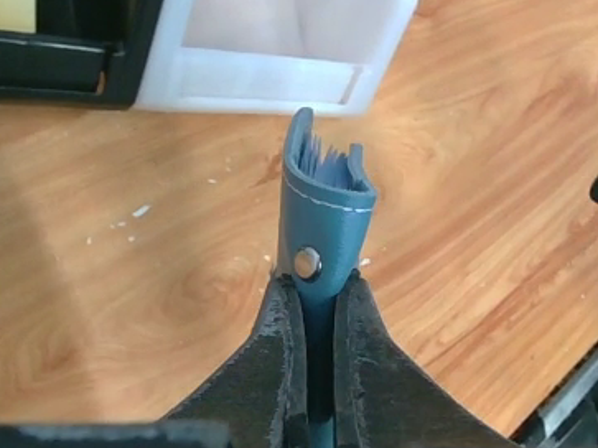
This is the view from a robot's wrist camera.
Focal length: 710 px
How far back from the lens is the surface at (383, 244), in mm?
389 mm
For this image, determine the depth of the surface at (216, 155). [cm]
34.0 cm
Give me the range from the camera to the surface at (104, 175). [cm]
30.7 cm
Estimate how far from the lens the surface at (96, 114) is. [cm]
31.0 cm
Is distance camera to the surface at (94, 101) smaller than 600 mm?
Yes
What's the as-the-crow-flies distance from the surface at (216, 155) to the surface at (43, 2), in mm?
99 mm
